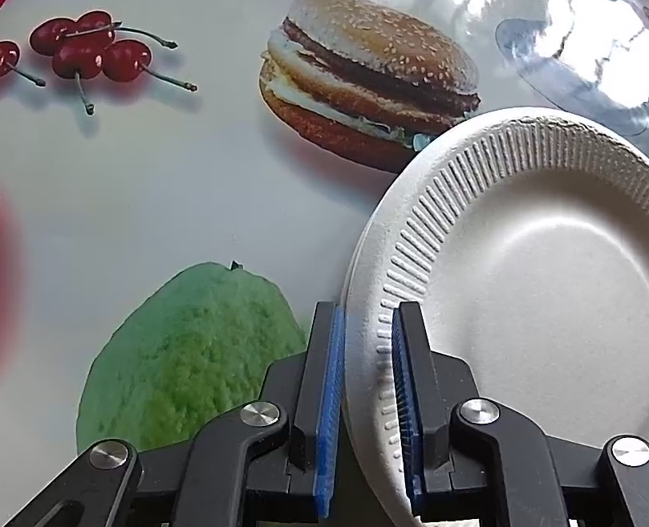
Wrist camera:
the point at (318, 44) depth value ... 181mm
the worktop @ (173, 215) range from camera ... 149mm
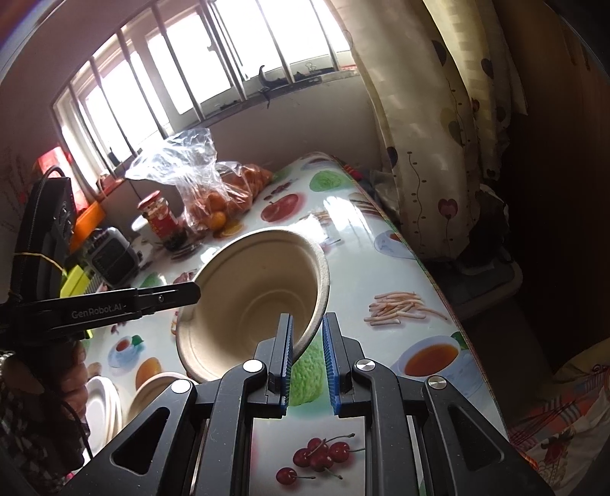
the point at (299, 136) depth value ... 605mm
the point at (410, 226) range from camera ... 447mm
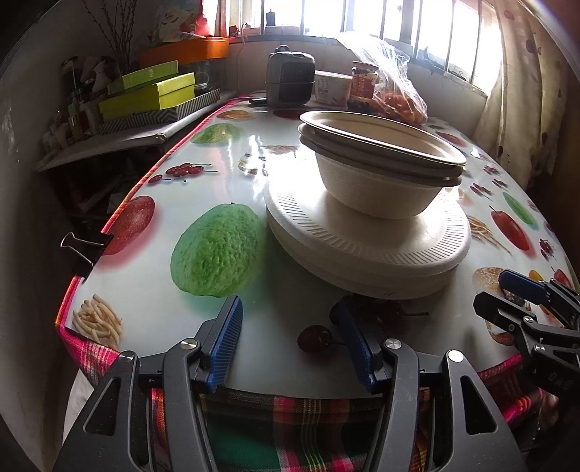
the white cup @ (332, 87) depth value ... 456mm
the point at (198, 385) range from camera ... 62mm
